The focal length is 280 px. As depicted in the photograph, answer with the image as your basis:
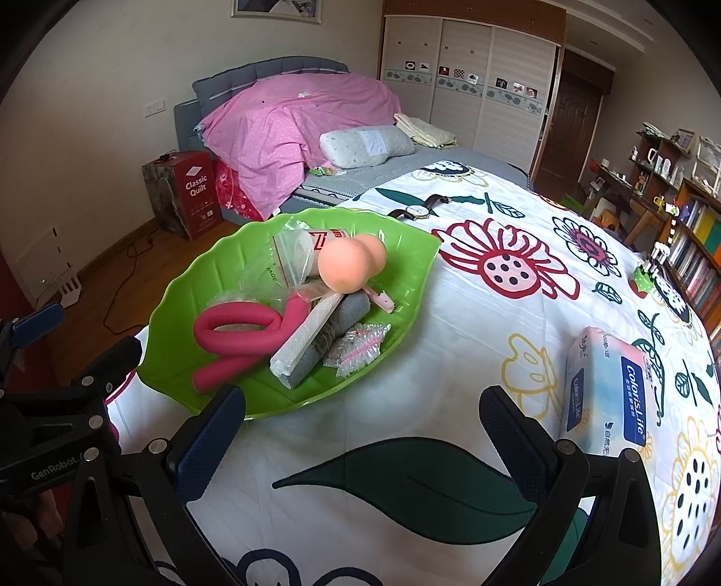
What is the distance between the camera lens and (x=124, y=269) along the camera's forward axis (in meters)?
1.307

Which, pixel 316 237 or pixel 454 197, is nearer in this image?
pixel 316 237

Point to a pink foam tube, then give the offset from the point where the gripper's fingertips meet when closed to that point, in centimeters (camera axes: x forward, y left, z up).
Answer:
[243,336], offset (2.7, 7.2, 1.8)

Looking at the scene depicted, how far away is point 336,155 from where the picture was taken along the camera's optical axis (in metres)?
1.283

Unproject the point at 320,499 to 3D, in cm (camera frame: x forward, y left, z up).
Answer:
(13.3, 2.4, -11.3)

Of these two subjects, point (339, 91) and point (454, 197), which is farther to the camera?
point (339, 91)

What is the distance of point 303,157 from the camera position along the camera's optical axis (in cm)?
119.4

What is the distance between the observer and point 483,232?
1.070 ft

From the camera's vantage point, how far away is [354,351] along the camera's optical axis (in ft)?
0.567

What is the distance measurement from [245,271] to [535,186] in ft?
12.240

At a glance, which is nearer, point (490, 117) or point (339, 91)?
point (339, 91)

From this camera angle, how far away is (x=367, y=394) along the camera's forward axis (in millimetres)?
182

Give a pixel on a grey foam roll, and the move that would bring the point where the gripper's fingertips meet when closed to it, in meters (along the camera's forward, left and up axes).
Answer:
(335,329), offset (0.062, 0.019, 0.020)

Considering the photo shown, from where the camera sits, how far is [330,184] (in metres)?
1.212

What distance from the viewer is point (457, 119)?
9.233 ft

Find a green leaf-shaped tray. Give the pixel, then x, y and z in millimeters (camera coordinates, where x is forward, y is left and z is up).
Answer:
(408, 270), at (233, -40, 30)

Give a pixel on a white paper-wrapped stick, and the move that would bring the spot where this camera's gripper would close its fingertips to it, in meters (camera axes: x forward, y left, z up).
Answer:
[307,333], offset (0.022, 0.031, 0.021)

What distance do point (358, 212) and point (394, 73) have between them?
13.090 ft

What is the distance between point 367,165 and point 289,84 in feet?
2.549

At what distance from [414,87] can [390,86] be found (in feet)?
1.134

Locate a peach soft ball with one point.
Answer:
(344, 265)

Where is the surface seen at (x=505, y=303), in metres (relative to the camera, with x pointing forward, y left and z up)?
(0.245, -0.141, 0.002)

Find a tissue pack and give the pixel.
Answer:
[605, 390]
